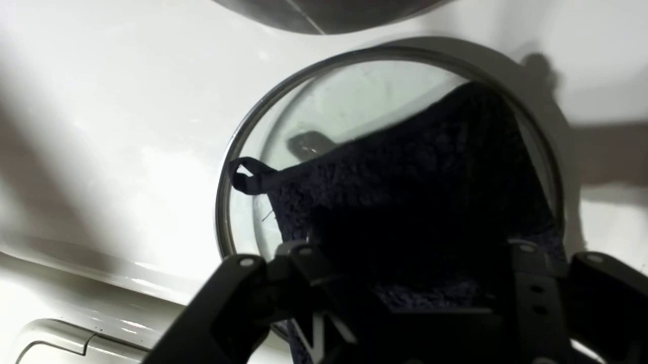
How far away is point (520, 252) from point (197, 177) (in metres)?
0.184

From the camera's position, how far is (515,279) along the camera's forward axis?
0.099 meters

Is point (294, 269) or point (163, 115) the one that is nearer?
point (294, 269)

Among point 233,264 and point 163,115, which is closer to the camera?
point 233,264

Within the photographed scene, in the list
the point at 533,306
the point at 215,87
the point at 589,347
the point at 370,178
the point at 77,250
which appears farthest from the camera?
the point at 77,250

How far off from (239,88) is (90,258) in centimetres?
16.4

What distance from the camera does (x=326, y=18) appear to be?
195 millimetres

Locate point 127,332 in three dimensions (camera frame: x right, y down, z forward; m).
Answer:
(-0.142, 0.106, 0.265)

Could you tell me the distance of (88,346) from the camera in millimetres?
263

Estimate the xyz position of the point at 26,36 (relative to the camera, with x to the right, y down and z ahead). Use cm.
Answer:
(-18.5, -9.1, 22.8)

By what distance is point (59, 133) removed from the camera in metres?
0.240

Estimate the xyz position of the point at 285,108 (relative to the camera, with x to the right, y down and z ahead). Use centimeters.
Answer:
(-2.3, -4.3, 20.9)

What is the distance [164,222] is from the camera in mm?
245

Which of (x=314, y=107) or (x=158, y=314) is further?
(x=158, y=314)

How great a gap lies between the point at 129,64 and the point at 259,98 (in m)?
0.082

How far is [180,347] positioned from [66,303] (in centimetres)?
24.7

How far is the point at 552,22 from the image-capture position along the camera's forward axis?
7.20 inches

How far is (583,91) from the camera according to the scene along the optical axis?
0.622ft

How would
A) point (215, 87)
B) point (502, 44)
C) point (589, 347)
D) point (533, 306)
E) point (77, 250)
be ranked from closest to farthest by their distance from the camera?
point (533, 306) < point (589, 347) < point (502, 44) < point (215, 87) < point (77, 250)

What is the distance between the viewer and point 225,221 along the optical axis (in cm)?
22.9

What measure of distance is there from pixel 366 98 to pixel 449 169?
7.0 cm

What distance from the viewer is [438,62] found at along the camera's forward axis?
0.192m

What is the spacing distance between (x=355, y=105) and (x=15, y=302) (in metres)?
0.288
